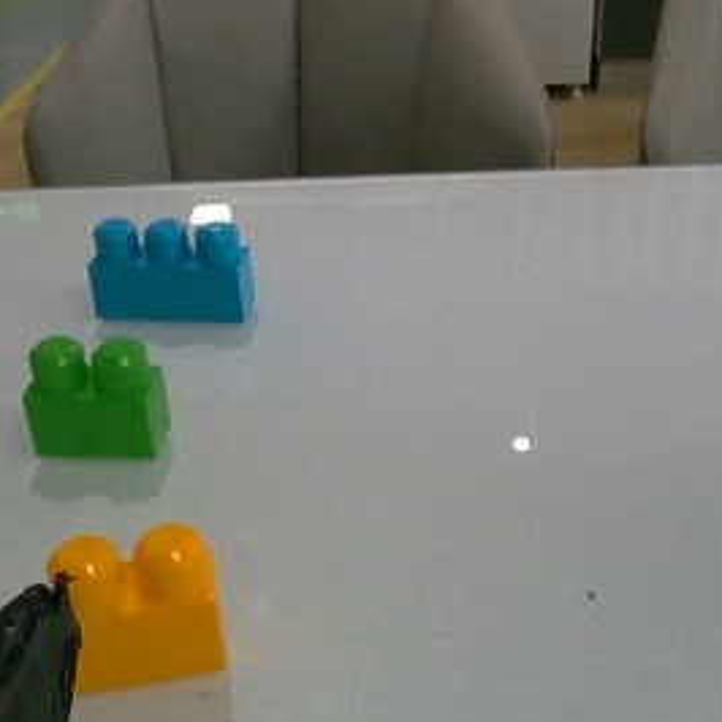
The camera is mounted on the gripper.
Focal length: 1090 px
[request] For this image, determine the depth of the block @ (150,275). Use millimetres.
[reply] ~665 mm
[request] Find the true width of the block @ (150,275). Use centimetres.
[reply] ~6.1 cm
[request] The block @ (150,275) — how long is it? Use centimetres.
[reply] ~10.0 cm
